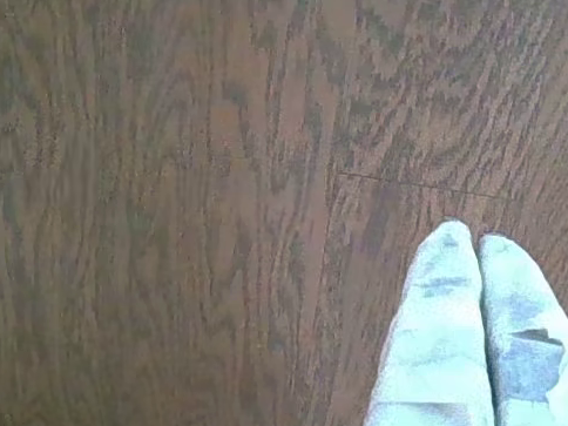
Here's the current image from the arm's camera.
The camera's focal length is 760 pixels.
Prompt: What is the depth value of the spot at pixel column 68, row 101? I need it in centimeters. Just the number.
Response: 55.5

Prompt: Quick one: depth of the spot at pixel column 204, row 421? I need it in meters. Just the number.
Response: 0.558

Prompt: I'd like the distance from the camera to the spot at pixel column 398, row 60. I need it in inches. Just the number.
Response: 20.7

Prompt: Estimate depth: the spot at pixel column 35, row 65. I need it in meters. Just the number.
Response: 0.557

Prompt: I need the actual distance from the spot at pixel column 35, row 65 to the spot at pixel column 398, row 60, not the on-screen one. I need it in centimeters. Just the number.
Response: 24.6

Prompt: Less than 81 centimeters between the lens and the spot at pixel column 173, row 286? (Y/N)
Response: Y

